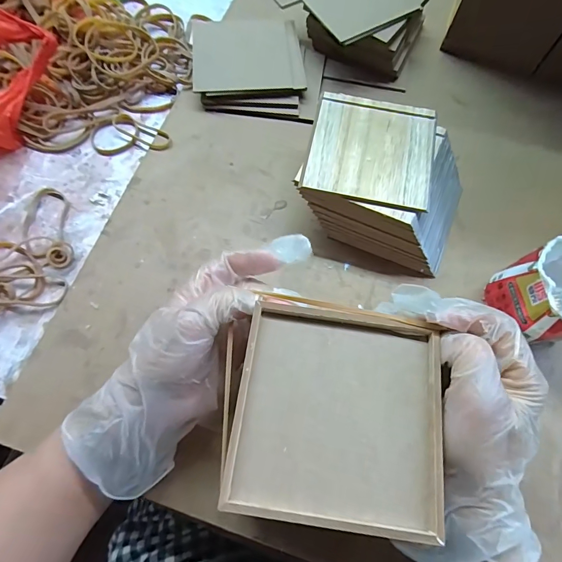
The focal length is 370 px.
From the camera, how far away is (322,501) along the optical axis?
7.50 inches

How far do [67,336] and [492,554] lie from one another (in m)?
0.332

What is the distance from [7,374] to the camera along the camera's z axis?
31.3 cm

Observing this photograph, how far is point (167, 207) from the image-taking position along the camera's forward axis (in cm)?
36.9

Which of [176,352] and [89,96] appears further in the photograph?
[89,96]

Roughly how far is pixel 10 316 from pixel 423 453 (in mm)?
347

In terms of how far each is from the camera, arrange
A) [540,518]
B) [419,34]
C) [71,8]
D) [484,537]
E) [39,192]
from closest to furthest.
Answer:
[484,537] < [540,518] < [39,192] < [71,8] < [419,34]

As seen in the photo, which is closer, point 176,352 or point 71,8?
point 176,352

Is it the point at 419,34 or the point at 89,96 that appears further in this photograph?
the point at 419,34

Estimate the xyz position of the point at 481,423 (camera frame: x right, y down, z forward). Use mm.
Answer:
(102, 72, 189)

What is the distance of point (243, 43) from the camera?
42.4 centimetres

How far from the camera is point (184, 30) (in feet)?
1.484

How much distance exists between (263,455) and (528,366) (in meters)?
0.152

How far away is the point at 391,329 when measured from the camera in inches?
8.89

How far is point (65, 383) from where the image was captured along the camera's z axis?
0.999 feet

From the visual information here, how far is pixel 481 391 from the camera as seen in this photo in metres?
0.190

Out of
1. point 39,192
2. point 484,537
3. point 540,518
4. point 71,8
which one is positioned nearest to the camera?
point 484,537

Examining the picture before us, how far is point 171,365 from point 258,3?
478 millimetres

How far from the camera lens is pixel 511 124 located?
1.374 ft

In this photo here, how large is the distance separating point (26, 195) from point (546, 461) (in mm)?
525

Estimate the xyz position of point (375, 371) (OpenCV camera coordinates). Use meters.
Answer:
(0.055, 0.053, 0.218)

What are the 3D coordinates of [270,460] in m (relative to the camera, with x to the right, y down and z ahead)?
(-0.006, 0.095, 0.198)

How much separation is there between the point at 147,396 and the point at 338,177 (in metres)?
0.221
